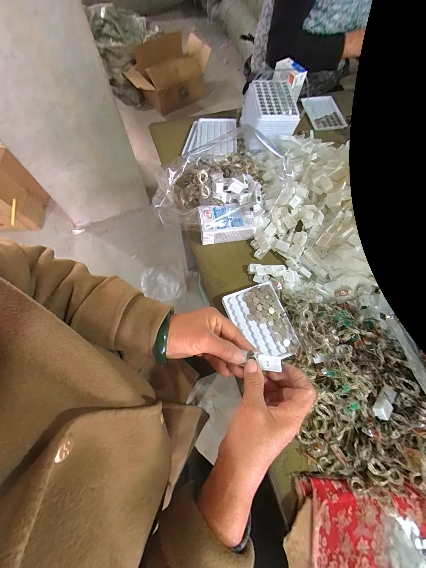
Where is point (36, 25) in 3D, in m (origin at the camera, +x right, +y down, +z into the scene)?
(-0.421, -0.615, 0.510)

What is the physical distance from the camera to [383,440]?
296 mm

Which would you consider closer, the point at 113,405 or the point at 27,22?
the point at 113,405

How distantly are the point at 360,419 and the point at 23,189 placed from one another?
5.047 ft

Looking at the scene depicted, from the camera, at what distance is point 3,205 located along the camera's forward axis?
96.1 centimetres

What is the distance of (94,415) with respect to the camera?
179 millimetres

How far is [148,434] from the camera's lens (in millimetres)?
212

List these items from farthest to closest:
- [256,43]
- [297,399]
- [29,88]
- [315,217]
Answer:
[256,43]
[29,88]
[315,217]
[297,399]

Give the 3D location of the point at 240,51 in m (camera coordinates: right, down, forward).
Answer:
(0.218, -1.809, 1.663)

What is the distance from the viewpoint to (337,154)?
16.56 inches

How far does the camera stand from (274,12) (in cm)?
61.3

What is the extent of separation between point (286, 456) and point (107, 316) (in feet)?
1.070

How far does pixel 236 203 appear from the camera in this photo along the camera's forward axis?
1.373ft

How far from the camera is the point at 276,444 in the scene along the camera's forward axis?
21.3cm

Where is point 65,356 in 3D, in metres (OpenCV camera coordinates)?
(-0.125, 0.062, 0.178)

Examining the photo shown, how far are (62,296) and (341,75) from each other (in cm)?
112.6

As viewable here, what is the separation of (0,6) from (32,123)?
307 mm

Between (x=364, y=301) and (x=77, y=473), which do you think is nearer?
(x=77, y=473)

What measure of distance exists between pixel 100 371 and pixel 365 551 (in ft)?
1.306

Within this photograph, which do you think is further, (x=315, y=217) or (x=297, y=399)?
(x=315, y=217)

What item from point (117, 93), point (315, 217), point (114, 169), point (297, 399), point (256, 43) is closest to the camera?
point (297, 399)

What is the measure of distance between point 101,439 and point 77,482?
0.112 ft

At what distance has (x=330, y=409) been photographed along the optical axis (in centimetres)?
32.1
